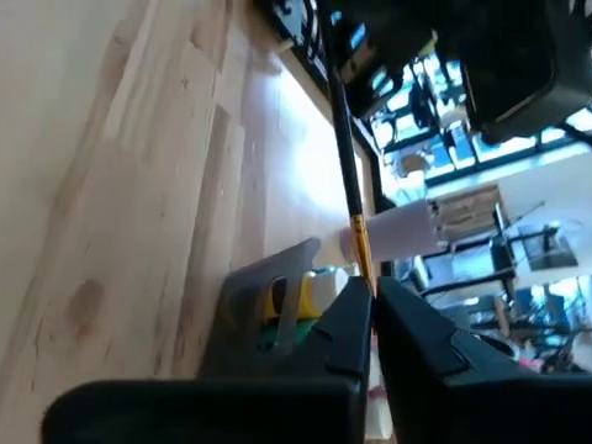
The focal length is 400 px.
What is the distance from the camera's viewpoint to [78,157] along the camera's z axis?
251mm

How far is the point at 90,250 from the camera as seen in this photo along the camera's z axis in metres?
0.241

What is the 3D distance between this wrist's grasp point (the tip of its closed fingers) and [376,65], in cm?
16.0

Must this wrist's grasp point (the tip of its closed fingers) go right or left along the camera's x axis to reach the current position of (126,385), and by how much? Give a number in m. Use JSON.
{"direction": "left", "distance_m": 0.037}

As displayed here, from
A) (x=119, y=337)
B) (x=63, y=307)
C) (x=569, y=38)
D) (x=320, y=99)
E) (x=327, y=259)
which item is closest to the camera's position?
(x=569, y=38)

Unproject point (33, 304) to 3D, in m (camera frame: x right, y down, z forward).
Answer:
(-0.127, 0.040, 0.209)

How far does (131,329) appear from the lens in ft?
0.819

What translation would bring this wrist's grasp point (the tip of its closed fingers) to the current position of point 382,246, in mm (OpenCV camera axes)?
(94, 14, 416)

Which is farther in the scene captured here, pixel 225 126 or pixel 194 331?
pixel 225 126

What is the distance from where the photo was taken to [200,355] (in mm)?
289

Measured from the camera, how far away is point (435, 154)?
4018 millimetres

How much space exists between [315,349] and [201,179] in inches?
11.54

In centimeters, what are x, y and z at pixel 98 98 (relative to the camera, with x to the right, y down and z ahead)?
(-12.8, -8.1, 27.4)

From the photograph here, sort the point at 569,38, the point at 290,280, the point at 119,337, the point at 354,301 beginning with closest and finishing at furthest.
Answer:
the point at 354,301 < the point at 569,38 < the point at 119,337 < the point at 290,280

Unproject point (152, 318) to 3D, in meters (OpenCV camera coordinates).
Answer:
(-0.090, 0.061, 0.264)

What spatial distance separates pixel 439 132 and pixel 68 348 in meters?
2.946

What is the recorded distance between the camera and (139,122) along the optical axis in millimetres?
300

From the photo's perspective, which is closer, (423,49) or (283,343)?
(423,49)

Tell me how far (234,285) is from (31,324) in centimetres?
14.2

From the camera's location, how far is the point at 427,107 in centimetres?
272.1

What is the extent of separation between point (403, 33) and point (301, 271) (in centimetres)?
16.9

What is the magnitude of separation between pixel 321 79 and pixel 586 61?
19.65 inches

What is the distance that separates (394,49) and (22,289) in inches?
8.42

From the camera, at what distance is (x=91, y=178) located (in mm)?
255

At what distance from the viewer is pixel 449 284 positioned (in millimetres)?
3313

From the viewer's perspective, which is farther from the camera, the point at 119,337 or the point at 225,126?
the point at 225,126

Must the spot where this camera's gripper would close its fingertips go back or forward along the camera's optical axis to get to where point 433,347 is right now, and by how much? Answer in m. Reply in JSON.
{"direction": "back", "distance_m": 0.043}
